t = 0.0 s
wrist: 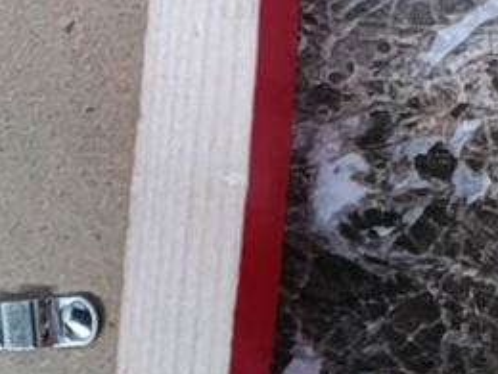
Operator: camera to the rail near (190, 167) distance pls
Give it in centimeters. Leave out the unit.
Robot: 8.5
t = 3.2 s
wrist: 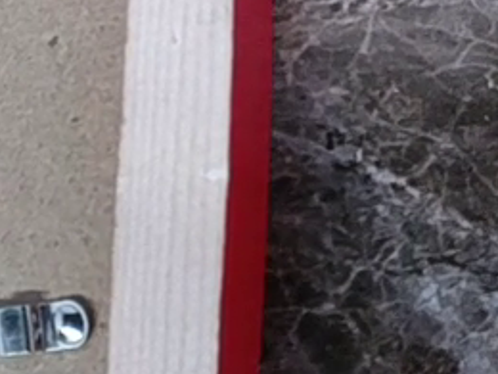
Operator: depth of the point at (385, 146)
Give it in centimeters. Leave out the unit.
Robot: 9.8
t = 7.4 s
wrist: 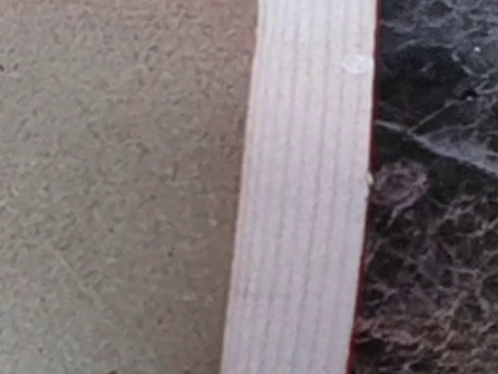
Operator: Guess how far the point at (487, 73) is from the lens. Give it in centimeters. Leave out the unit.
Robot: 9.8
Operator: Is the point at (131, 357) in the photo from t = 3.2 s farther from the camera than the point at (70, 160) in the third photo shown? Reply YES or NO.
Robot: NO
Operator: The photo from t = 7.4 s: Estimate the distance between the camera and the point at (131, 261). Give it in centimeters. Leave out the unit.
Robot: 10.2
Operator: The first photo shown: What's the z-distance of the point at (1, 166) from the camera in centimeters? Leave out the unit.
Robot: 10.7
